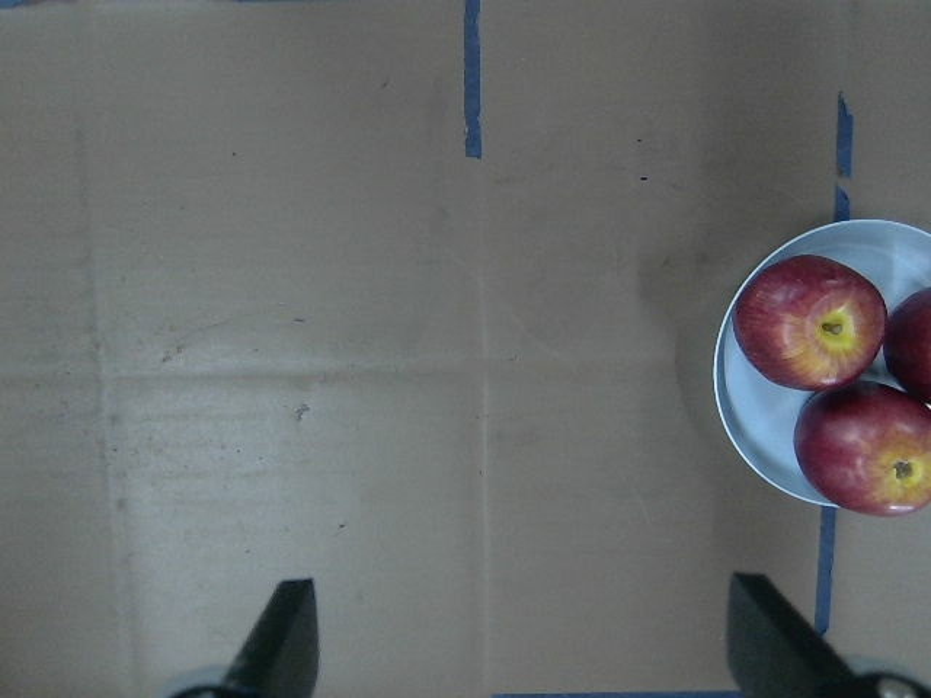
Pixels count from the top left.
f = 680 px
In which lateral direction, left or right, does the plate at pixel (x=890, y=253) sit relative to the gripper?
Right

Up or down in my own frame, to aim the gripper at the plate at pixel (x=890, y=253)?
Up

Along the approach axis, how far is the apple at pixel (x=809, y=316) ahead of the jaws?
Approx. 21.9 centimeters

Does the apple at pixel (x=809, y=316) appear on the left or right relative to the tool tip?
Right

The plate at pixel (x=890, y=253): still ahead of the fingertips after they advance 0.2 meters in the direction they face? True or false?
True

